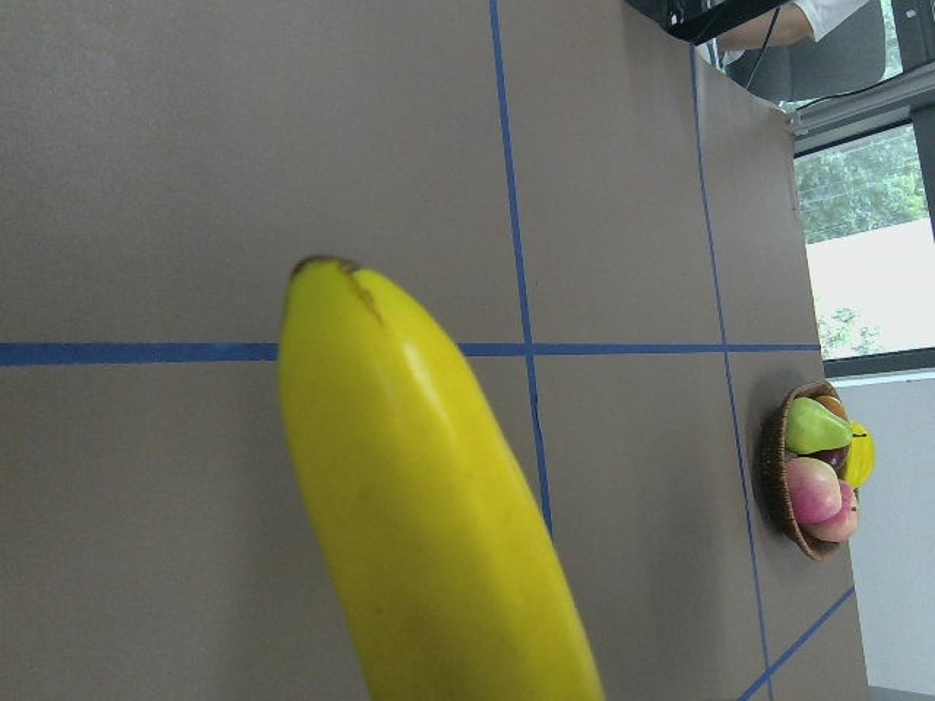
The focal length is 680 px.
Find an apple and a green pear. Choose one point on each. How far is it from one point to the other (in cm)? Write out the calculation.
Apple: pixel (810, 478), depth ≈ 92.2 cm
Green pear: pixel (813, 430), depth ≈ 93.2 cm
Difference in the image plane ≈ 6.5 cm
Depth difference = 93.2 - 92.2 = 1.0 cm
Straight-line distance = sqrt(difference in the image plane^2 + depth difference^2) = sqrt(6.5^2 + 1.0^2) = 6.6 cm
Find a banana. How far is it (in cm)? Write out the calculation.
Position in the image: (443, 561)
Opposite edges: (314, 527), (513, 458)
Span in the image = sqrt((513 - 314)^2 + (527 - 458)^2) = 211 px
Real span ≈ 4.3 cm
Distance = focal length * real span / span in the image = 680 * 4.3 / 211 = 13.9 cm
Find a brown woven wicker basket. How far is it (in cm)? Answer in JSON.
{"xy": [775, 456], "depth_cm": 89.9}
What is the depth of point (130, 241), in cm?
33.7
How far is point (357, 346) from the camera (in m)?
0.144
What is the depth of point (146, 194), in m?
0.346
